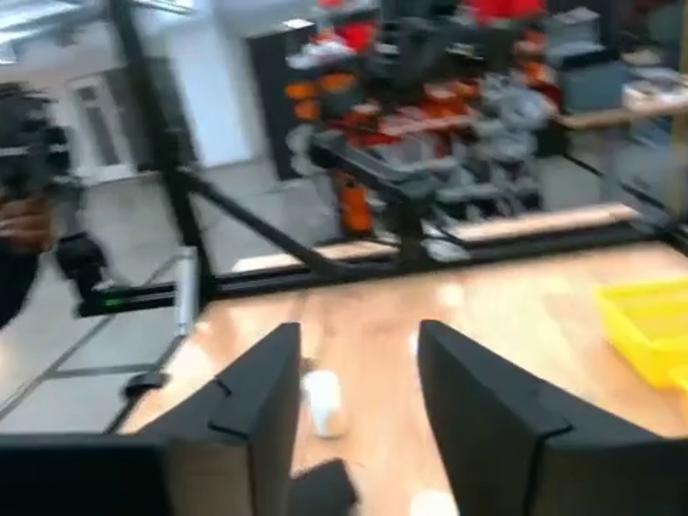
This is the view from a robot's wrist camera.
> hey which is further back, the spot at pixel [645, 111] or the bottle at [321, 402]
The spot at pixel [645, 111]
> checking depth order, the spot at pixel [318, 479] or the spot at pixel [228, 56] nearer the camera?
The spot at pixel [318, 479]
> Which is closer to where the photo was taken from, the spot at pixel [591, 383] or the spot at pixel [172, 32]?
The spot at pixel [591, 383]
